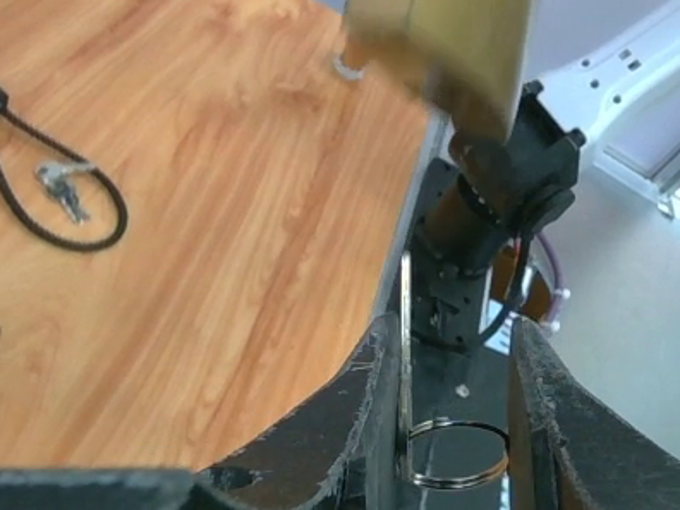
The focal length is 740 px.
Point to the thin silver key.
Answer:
[407, 339]

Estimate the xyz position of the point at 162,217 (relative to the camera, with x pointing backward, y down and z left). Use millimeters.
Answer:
(-495, -24, 110)

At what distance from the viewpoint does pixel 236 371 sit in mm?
448

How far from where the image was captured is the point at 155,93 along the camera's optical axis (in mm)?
561

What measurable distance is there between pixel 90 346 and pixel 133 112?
18.9 centimetres

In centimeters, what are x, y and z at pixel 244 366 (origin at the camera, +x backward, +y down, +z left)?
(-45.3, 6.5, 5.4)

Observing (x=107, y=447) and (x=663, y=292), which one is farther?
(x=663, y=292)

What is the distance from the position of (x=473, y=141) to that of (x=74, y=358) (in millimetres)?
272

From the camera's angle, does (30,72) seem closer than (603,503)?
No

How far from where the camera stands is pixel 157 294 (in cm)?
45.8

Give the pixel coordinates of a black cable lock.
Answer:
[24,158]

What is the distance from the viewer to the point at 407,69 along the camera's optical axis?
0.348ft

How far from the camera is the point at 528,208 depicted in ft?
1.606

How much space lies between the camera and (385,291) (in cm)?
53.9

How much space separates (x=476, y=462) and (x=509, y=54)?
404mm

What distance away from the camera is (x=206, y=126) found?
0.564m

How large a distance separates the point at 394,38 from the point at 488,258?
477 mm

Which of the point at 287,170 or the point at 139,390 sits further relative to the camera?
the point at 287,170

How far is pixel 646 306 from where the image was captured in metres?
0.672
